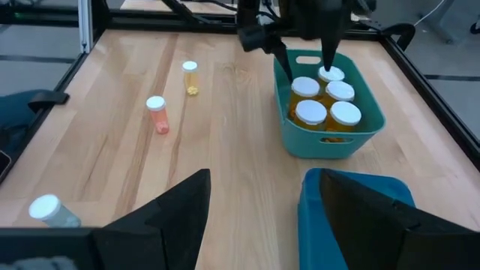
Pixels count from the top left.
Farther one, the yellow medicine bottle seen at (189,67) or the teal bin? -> the yellow medicine bottle
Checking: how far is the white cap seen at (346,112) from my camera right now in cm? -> roughly 36.1 centimeters
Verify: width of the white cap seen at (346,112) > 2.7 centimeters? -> yes
